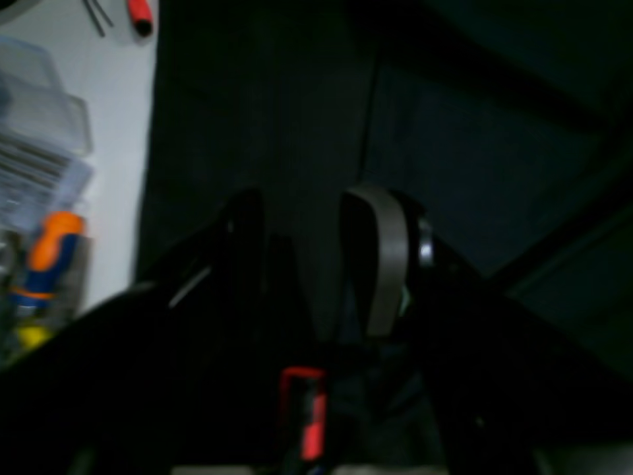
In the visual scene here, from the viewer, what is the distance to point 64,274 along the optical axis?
27.2 cm

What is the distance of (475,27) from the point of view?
11.69 inches

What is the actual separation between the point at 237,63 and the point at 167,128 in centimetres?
8.4

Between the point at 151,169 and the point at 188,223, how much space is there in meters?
0.061

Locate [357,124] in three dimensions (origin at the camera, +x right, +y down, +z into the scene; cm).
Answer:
(3.3, -9.1, 28.8)

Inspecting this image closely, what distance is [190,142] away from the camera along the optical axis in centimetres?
30.1

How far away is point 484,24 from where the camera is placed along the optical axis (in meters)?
0.299

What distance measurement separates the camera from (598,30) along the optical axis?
0.294 metres

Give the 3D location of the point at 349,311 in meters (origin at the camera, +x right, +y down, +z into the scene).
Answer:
(0.023, 0.053, 0.254)

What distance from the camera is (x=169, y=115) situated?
0.311 meters

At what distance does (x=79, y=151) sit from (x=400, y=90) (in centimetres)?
27.9

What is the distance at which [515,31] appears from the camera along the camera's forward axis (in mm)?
296

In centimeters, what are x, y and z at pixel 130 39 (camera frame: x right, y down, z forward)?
(-17.5, -18.7, 34.0)

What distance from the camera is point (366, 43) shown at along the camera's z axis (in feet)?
1.005

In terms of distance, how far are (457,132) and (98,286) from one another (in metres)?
0.306

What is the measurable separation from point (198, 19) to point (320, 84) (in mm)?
140

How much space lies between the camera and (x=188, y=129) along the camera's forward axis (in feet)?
1.001

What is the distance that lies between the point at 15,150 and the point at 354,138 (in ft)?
0.935
